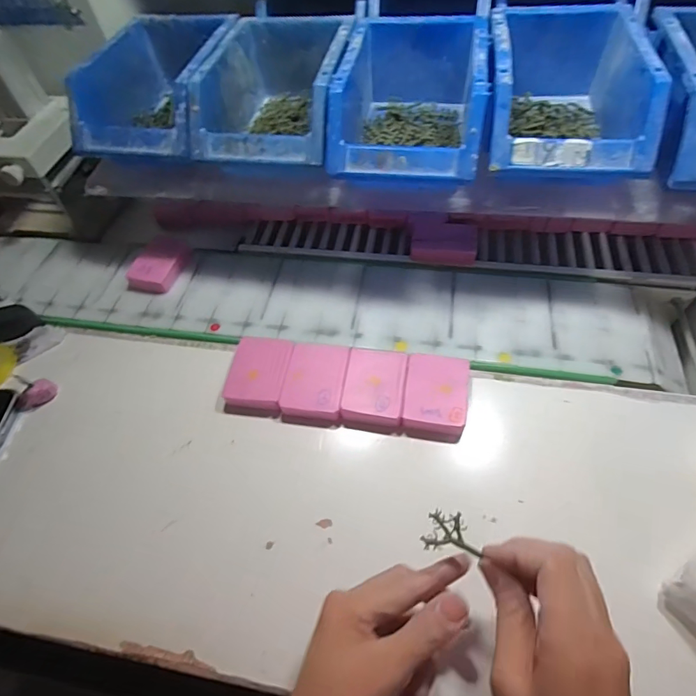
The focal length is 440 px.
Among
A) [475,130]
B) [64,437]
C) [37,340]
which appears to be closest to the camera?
[475,130]

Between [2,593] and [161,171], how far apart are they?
1.281 feet

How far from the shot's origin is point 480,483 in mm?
399

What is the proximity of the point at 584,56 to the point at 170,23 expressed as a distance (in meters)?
0.423

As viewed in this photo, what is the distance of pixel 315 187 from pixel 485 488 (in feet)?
1.037

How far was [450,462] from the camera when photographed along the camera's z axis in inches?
15.86

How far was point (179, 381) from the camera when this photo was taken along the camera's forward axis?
0.418 metres

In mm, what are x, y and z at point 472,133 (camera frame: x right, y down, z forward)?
(97, -166, 342)

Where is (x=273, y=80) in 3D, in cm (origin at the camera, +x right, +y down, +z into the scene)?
(-8.3, -29.8, 49.1)

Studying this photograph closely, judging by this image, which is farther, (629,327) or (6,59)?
(6,59)

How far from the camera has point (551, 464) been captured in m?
0.392

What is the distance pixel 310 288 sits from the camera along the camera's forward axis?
0.473 meters

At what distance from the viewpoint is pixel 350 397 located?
38.3cm

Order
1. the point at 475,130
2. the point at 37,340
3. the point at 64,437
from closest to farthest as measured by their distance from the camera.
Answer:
the point at 475,130 < the point at 64,437 < the point at 37,340

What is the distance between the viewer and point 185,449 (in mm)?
391

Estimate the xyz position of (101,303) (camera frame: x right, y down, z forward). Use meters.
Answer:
(-0.271, -0.049, 0.485)

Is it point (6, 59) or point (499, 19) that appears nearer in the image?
point (499, 19)

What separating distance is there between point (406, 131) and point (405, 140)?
1.4 centimetres

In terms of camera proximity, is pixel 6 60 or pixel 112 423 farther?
pixel 6 60

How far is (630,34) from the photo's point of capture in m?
0.368

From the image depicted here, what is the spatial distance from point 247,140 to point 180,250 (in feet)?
0.608

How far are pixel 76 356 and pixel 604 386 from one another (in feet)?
1.657

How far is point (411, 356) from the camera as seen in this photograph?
402 millimetres
